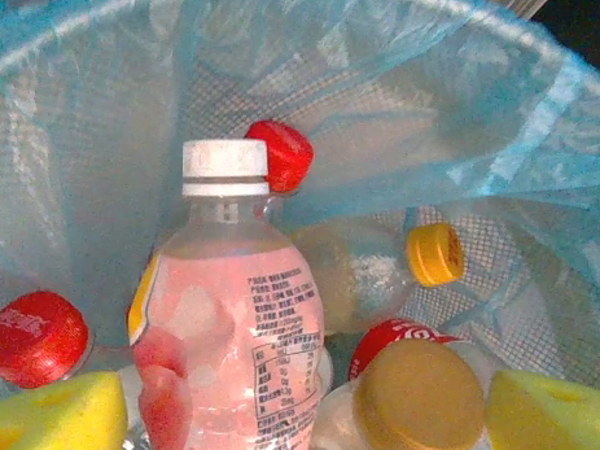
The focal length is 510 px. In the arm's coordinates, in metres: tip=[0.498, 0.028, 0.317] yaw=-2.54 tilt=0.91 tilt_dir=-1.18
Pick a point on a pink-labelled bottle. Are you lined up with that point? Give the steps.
Pink-labelled bottle: pixel (232, 346)
Spot straight below the gripper: (247, 413)
Error right in the image ≈ -0.007 m
Error up in the image ≈ 0.018 m
Image right, in the arm's axes = (cos(yaw), sin(yaw)) = (cos(-2.54), sin(-2.54)) = (-0.824, -0.566)
Image up, in the arm's axes = (-sin(yaw), cos(yaw)) = (0.566, -0.824)
Move = error right · image right + error up · image up = -0.007 · (-0.824, -0.566) + 0.018 · (0.566, -0.824) = (0.016, -0.011) m
Target = tip + move = (0.498, 0.028) + (0.016, -0.011) = (0.514, 0.017) m
Distance to move = √(0.016² + (-0.011)²) = 0.019 m
Lined up (within 0.02 m)? 0.019 < 0.02, so yes
